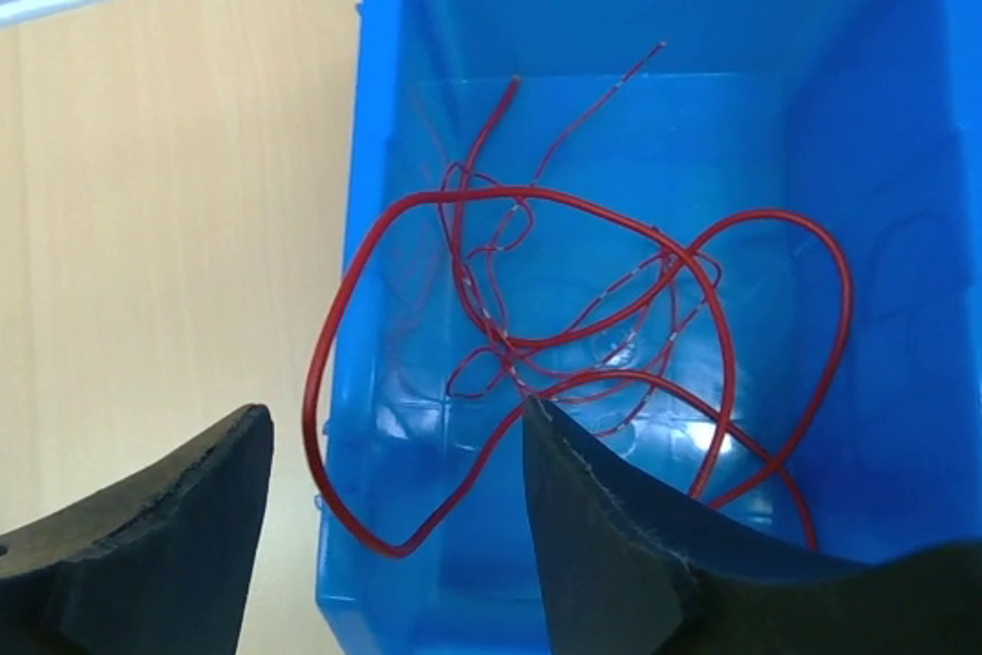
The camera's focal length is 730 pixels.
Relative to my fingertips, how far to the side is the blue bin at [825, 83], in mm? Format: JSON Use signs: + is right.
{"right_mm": 137}
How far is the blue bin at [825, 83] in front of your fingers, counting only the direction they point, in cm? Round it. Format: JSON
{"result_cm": 13}
